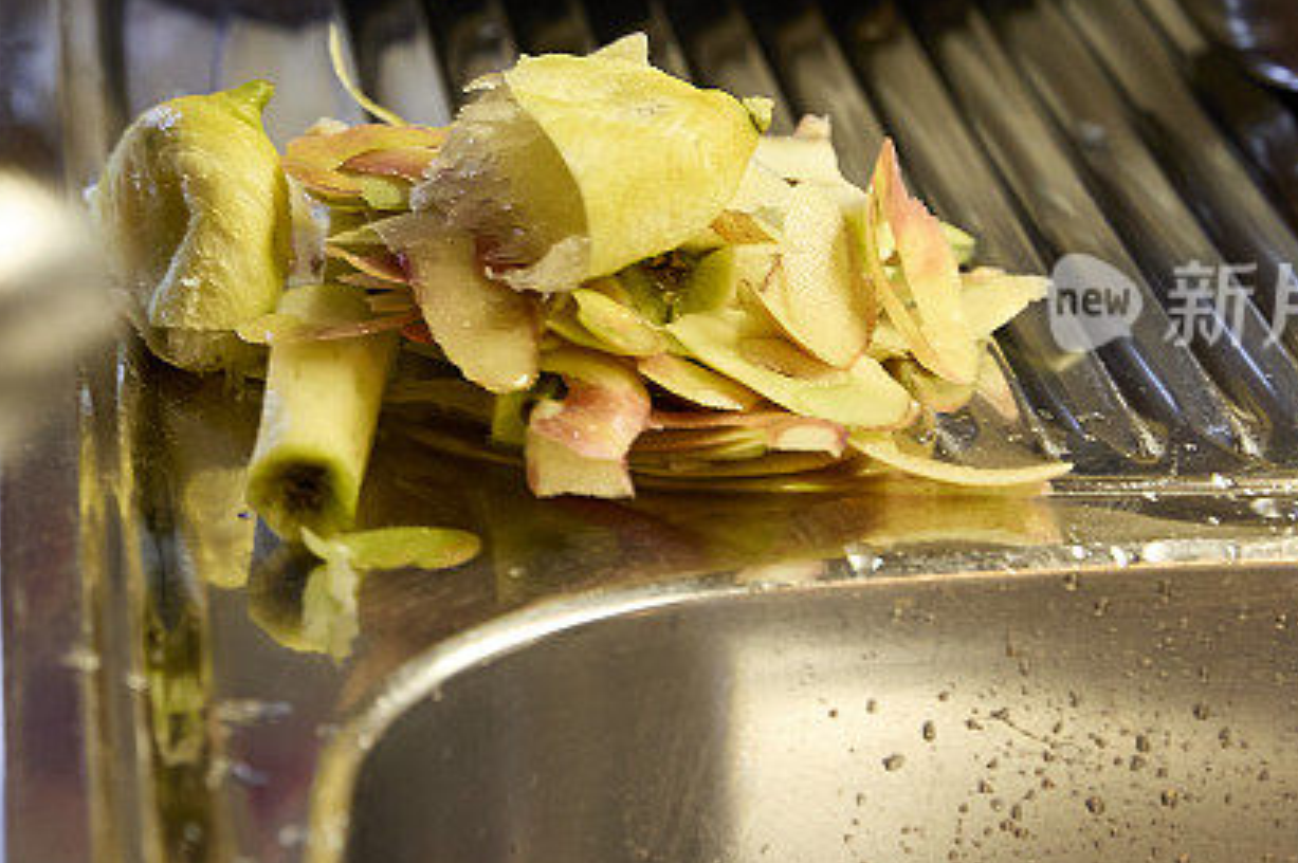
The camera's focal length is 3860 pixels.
How long is the vegetable peelings pile from one end to the other?
A: 18 cm
B: 34 cm
-> A: 18 cm
